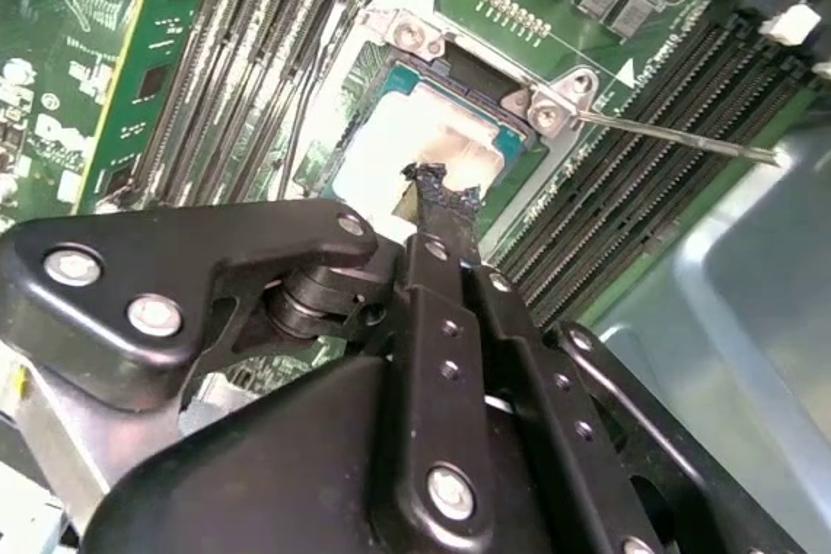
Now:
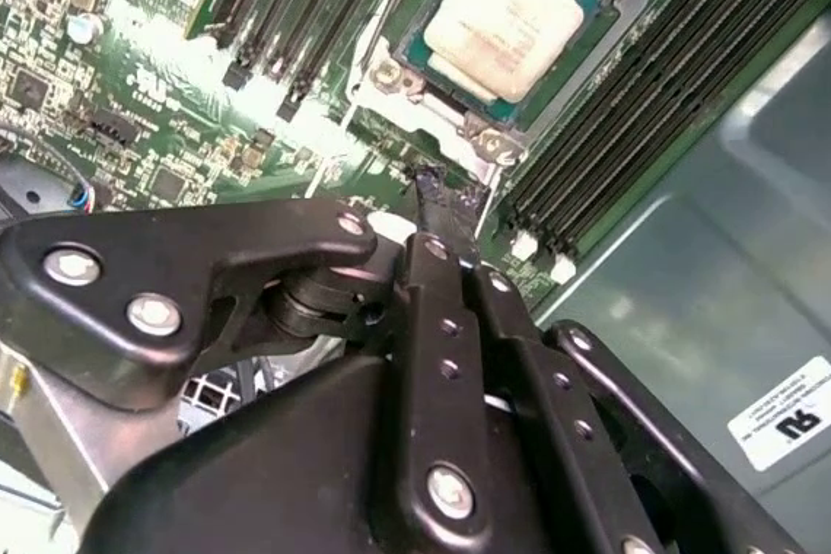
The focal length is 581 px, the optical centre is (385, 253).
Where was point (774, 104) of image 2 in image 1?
[734, 231]
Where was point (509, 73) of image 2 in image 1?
hidden
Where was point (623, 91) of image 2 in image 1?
[563, 222]
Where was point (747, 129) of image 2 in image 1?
[703, 258]
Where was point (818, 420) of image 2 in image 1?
out of view
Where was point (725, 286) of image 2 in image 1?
hidden
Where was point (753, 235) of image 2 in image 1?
[693, 406]
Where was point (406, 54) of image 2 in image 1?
hidden
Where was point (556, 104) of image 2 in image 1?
[490, 238]
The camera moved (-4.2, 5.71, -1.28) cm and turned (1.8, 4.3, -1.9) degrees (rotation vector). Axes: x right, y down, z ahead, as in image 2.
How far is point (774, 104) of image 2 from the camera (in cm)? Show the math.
Match in image 1: (734, 231)
Lens distortion: small
With the camera's turn undone = (734, 231) rotated by (-1.8, -4.3, 1.9) degrees = (677, 260)
Shift in y = 260 − 104 = 156 px
Pixels from centre = 260 − 253 = 7 px
Depth = (focal length × move down − pixels from centre × move ahead) / shift = (581 × 5.71 − 7 × (-1.28)) / 156 = (3317.51 − (-8.96)) / 156 = 3326.47 / 156 = 21.3 cm
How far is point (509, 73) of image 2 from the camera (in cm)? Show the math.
Match in image 1: hidden, so can't triangulate
Depth by eye ≈ 20.1 cm
